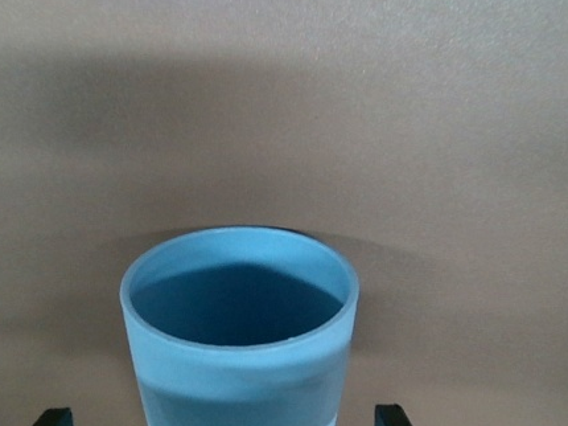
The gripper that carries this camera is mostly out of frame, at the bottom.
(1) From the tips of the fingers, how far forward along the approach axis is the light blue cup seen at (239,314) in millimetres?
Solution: Approx. 57 mm.
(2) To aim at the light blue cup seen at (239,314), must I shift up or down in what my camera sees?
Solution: Nudge it up.
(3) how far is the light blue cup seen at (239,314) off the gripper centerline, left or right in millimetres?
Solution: Around 3 mm to the right.
